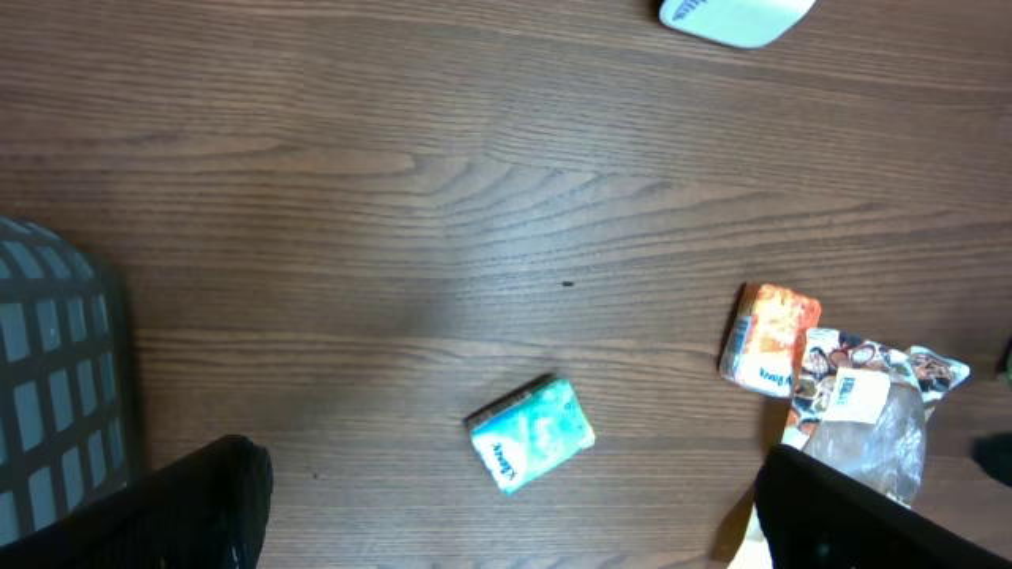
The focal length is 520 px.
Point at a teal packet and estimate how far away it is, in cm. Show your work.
Pixel: (532, 429)
Edges: (483, 459), (578, 405)
Size in the image = sqrt((578 - 483)^2 + (459 - 405)^2) = 109 px
Actual size ≈ 7.2 cm
Depth = focal length * actual size / size in the image = 520 * 7.2 / 109 = 34.3 cm
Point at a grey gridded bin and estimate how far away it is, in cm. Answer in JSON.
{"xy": [68, 424], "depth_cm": 23.1}
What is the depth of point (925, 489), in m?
0.438
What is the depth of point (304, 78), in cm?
33.1
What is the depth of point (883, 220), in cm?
41.5
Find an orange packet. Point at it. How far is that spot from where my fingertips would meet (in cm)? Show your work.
Where the fingertips would meet: at (504, 467), depth ≈ 9.5 cm
Orange packet: at (778, 313), depth ≈ 36.9 cm
Forward = object depth - fingertip depth = 36.9 - 9.5 = 27.4 cm
Right of the fingertips ≈ 19.5 cm
Down from the fingertips ≈ -1.4 cm
Straight-line distance = sqrt(forward^2 + right^2 + down^2) = sqrt(27.4^2 + 19.5^2 + (-1.4)^2) = 33.7 cm
